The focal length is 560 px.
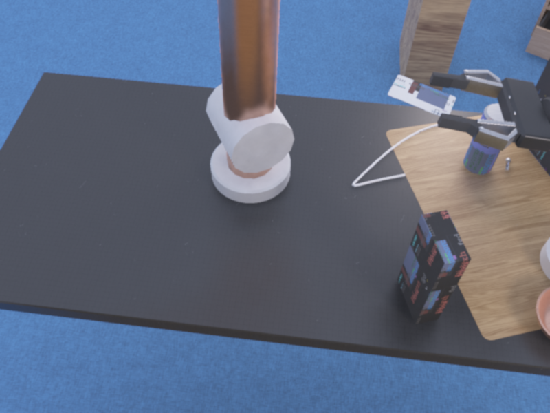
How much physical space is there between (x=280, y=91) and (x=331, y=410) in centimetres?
131.8

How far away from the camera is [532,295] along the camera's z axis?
0.894m

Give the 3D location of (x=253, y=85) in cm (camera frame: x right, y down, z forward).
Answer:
(-3.1, -17.5, 82.0)

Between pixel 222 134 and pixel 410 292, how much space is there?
384 millimetres

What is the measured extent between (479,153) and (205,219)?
0.496m

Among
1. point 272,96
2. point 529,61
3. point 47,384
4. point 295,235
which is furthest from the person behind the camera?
point 529,61

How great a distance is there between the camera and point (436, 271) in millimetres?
747

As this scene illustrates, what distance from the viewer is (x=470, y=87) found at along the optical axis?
809mm

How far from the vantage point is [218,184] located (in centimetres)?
99.3

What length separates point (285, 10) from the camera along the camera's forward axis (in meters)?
2.701

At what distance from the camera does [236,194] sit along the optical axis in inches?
38.56

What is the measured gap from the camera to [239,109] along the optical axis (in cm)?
85.8

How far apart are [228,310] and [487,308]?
40.4 cm

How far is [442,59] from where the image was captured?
7.230 ft

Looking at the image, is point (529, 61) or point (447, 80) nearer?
point (447, 80)

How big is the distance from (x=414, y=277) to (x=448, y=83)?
28.2 cm

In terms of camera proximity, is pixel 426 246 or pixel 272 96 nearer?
pixel 426 246

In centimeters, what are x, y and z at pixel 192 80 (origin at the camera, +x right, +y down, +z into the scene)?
(-35.1, -53.2, 239.3)

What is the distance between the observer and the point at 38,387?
1606mm

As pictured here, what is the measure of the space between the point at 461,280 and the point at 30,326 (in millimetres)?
1341

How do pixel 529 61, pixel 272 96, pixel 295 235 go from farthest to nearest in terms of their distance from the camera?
pixel 529 61
pixel 295 235
pixel 272 96

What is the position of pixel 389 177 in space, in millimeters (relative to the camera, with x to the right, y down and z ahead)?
(209, -53, 1032)
